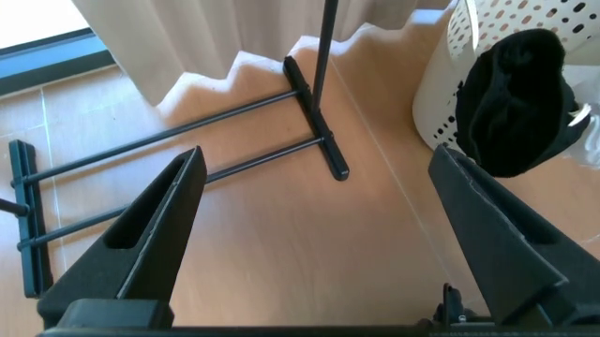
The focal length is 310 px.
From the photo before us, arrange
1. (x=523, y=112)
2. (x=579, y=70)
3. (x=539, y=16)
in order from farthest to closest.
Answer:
(x=539, y=16) → (x=579, y=70) → (x=523, y=112)

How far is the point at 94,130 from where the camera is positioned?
0.839m

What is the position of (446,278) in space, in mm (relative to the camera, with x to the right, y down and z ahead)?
(359, 260, 727)

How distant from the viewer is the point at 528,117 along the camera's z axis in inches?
20.07

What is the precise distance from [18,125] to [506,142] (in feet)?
3.823

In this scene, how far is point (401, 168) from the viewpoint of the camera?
2.735ft

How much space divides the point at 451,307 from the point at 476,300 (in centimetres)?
27.4

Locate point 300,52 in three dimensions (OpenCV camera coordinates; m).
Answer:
(0.014, -0.363, 0.956)

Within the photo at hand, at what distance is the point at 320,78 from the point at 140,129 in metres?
0.514

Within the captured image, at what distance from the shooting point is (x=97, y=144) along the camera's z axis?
0.824m

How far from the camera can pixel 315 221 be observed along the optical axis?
77.1cm

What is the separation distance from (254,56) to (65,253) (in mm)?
725

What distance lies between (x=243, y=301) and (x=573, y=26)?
1.000 meters

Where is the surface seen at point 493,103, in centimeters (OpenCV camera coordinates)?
(33.8, -11.3, 52.1)

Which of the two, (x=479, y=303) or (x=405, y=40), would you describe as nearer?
(x=479, y=303)

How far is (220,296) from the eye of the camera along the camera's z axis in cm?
70.0

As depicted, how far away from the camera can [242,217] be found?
769 millimetres

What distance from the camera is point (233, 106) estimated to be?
0.891 metres

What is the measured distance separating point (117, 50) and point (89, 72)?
32.7 centimetres

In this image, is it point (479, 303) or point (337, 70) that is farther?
point (337, 70)

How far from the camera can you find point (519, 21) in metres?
0.760

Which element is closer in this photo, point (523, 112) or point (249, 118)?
point (523, 112)

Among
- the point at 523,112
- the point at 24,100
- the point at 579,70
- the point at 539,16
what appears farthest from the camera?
the point at 24,100
